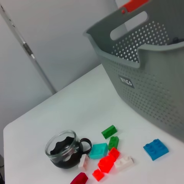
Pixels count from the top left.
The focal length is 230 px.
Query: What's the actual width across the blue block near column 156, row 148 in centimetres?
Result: 3.3
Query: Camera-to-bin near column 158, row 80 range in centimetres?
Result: 32.9
